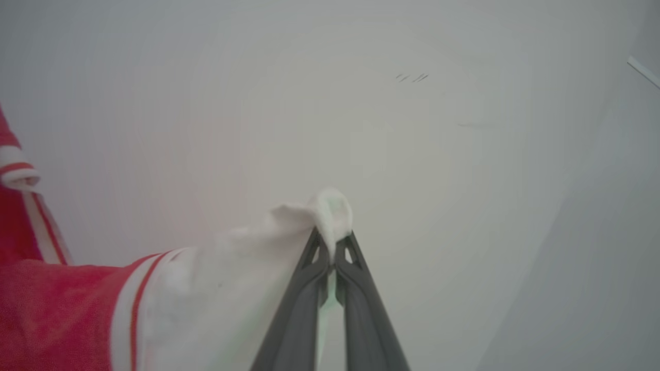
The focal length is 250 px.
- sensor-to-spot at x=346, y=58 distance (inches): 10.3
